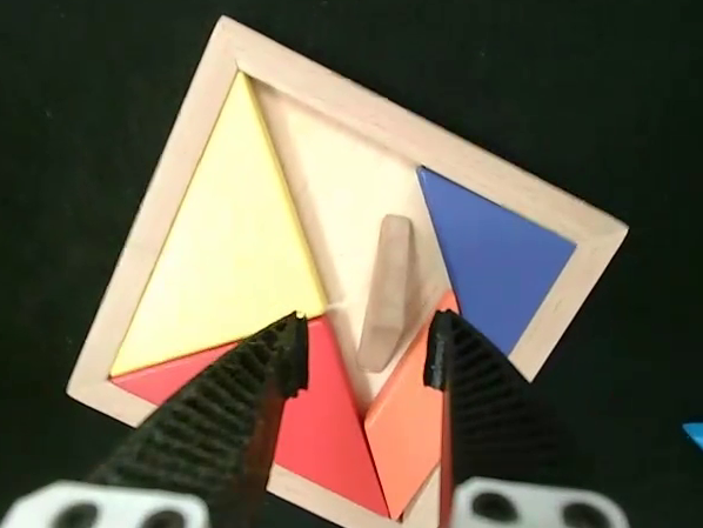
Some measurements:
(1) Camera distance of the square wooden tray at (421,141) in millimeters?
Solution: 148 mm.
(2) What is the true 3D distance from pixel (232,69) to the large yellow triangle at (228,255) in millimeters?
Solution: 52 mm.
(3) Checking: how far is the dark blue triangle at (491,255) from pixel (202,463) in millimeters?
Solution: 101 mm.
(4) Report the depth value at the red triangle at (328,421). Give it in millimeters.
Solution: 166 mm.
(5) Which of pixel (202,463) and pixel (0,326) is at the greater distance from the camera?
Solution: Pixel (0,326).
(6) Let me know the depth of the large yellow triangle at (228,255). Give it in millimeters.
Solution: 157 mm.
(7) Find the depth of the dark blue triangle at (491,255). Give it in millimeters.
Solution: 154 mm.
